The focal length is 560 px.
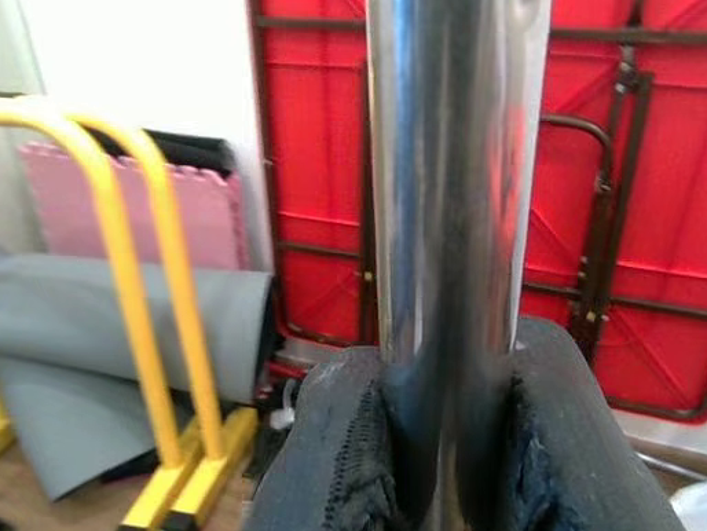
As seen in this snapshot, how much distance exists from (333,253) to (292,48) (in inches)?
15.22

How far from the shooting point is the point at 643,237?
0.891 meters

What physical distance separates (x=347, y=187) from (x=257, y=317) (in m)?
0.297

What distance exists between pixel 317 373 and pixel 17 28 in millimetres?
1486

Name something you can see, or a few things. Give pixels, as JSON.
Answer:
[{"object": "pole", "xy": [450, 152]}]

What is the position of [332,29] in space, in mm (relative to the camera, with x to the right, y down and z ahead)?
(-35, -389, 931)

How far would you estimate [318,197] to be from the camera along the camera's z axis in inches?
42.65

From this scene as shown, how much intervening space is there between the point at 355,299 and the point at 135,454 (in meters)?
0.529

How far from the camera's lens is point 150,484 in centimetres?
109.2

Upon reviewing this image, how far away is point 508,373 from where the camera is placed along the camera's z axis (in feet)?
0.244

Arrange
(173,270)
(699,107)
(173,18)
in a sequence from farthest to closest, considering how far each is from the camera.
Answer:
(173,18), (173,270), (699,107)

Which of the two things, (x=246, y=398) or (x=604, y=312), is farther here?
(x=246, y=398)

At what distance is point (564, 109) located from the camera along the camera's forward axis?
84.9 cm

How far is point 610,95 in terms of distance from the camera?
2.687 ft

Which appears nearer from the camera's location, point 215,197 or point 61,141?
point 61,141

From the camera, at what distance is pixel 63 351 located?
1.055 metres

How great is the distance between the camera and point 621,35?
780mm

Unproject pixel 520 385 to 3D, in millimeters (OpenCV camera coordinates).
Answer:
(23, 17, 76)
